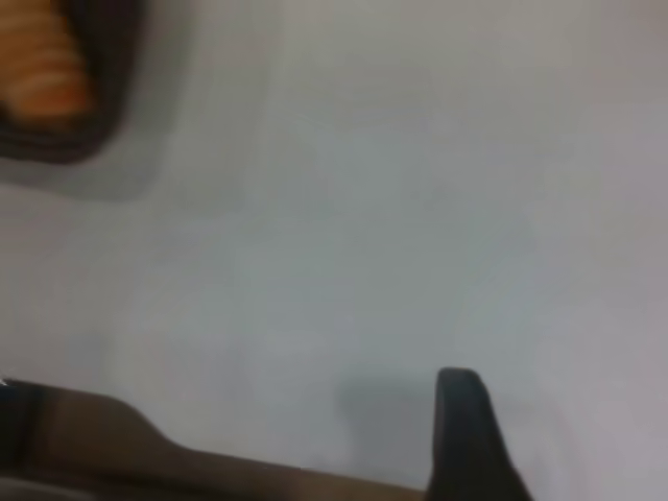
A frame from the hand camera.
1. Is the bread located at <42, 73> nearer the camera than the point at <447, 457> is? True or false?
False.
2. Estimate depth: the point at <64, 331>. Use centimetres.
Approximately 45.5 centimeters.
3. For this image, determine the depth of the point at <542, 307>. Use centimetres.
Close to 47.3 centimeters.
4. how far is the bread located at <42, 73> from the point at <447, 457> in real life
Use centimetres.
Roughly 41.9 centimeters in a straight line.
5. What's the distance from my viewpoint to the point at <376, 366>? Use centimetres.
Looks like 46.0 centimeters.
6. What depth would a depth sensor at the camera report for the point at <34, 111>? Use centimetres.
The camera is 42.2 centimeters from the point at <34, 111>.
